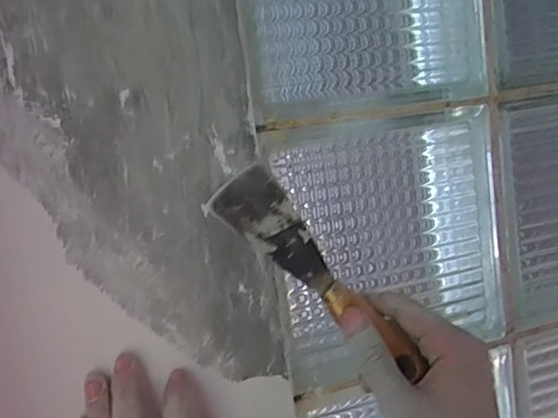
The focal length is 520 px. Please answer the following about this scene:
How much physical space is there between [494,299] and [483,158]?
0.113 m

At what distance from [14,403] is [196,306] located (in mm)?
116

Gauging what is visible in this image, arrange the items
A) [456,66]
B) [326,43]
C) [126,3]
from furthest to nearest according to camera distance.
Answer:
[326,43], [456,66], [126,3]

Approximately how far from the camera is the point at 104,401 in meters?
0.301

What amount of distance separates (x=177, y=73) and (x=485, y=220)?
0.258 metres

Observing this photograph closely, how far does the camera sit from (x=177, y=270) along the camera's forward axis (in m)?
0.316

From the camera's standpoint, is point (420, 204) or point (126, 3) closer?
point (126, 3)

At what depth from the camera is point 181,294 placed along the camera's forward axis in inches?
12.53

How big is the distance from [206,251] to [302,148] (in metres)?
0.163

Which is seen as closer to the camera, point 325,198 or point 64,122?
point 64,122

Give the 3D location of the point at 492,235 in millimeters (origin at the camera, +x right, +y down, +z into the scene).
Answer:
(167, 21, 407)

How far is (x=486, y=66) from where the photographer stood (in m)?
0.390

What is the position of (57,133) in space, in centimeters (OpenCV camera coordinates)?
(-12.4, -4.2, 29.2)

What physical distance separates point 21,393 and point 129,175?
0.140 metres

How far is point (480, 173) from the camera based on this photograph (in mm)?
399

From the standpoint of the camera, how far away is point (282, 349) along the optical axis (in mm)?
338

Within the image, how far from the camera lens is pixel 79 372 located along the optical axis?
308 mm

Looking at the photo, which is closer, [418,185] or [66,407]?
[66,407]

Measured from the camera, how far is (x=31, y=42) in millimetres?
283

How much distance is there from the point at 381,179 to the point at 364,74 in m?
0.094

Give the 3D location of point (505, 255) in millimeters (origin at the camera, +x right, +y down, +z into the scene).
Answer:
(178, 37, 410)

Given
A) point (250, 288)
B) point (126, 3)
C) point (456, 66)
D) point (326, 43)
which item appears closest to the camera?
point (126, 3)

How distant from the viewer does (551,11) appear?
49.5 cm
